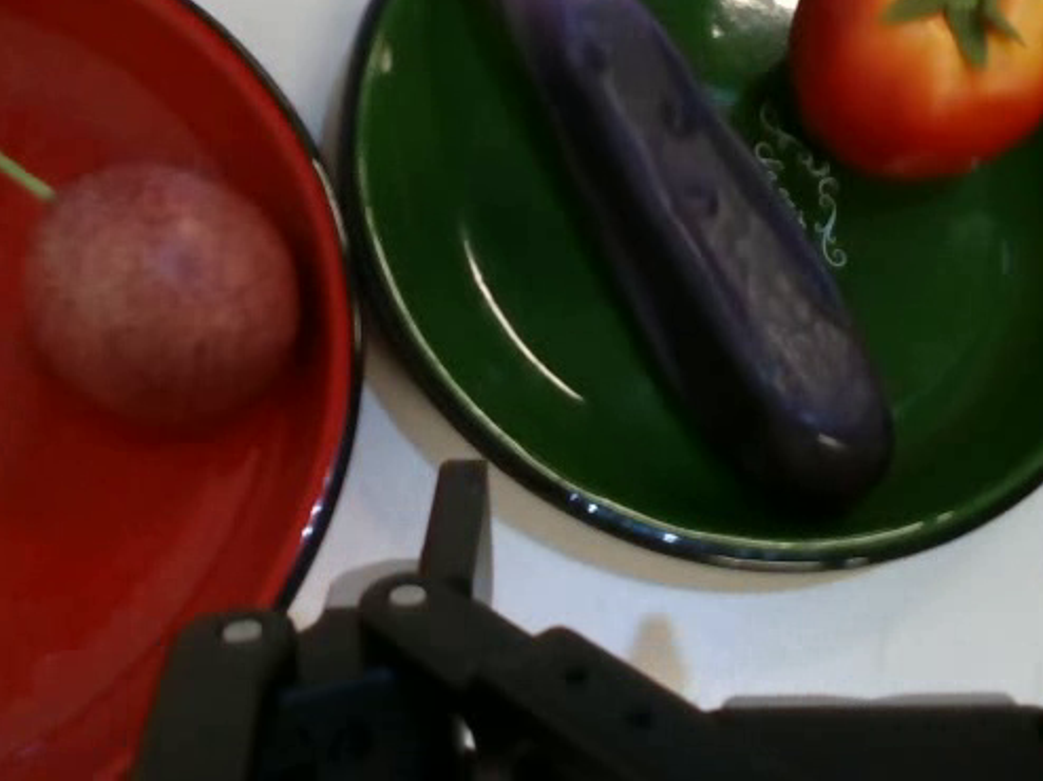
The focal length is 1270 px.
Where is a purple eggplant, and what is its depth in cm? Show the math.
Location: (691, 180)
Edges: (585, 208), (732, 129)
Apparent size = √((732 - 585)² + (208 - 129)²) = 167 px
Actual size ≈ 4.5 cm
Depth = focal length × actual size / apparent size = 1270 × 4.5 / 167 = 34.2 cm
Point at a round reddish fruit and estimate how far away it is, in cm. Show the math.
Location: (159, 294)
Edges: (26, 268), (300, 323)
Apparent size = √((300 - 26)² + (323 - 268)²) = 279 px
Actual size ≈ 6.2 cm
Depth = focal length × actual size / apparent size = 1270 × 6.2 / 279 = 28.2 cm
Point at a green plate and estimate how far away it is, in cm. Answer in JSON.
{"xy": [997, 317], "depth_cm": 36.6}
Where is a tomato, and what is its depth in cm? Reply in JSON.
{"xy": [932, 41], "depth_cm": 32.5}
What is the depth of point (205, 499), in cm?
32.5
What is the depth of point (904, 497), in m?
0.327
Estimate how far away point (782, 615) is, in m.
0.335
